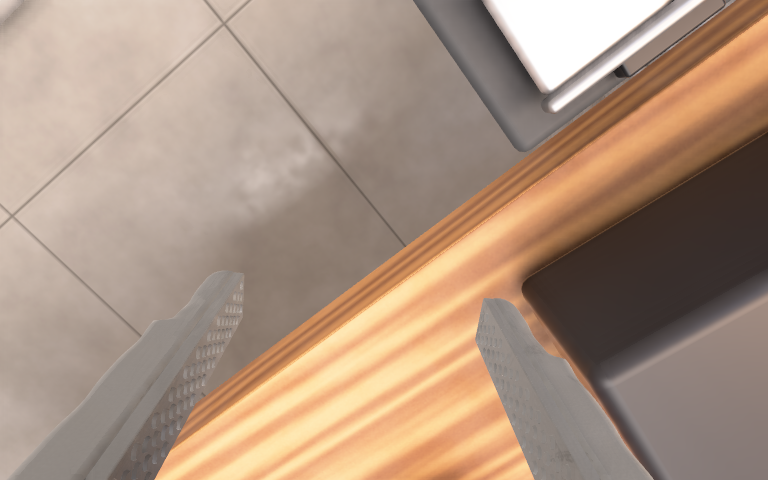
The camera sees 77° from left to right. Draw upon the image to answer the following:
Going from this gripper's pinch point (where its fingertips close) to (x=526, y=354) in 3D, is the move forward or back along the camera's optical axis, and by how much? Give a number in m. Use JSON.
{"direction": "back", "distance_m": 0.035}

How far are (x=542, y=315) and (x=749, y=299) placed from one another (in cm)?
8.5

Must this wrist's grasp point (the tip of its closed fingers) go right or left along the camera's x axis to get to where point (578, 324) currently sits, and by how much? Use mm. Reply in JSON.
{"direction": "right", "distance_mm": 92}

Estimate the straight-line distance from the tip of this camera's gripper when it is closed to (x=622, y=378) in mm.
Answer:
102

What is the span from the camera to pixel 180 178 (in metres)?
0.989

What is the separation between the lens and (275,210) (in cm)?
101.6

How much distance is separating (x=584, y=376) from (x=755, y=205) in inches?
4.21

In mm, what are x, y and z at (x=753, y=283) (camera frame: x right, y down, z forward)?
(135, 16, 176)

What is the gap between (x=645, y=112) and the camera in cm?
25.1

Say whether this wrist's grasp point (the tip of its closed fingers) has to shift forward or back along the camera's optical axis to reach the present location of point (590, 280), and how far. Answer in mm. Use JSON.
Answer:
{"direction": "forward", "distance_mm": 66}

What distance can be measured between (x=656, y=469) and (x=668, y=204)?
128mm

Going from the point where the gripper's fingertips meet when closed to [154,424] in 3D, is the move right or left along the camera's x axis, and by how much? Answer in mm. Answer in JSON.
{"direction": "left", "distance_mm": 37}

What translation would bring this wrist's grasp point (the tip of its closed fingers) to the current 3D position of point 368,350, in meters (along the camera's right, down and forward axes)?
(-0.002, 0.043, 0.121)

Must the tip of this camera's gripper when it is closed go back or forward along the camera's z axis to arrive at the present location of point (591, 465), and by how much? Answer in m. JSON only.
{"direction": "back", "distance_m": 0.074}

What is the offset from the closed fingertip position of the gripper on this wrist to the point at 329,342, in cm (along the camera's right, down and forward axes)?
(-2.5, 3.7, 11.8)

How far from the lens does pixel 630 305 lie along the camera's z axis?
20.2cm

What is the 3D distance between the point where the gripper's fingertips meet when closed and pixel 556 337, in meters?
0.104

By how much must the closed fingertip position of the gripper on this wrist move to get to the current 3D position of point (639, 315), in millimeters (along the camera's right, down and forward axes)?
(110, 7, 28)

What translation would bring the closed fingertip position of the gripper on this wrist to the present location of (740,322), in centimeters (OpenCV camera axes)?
(13.7, 0.7, 0.9)

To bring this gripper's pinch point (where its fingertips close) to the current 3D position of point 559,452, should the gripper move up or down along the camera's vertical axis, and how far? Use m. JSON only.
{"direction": "down", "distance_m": 0.021}
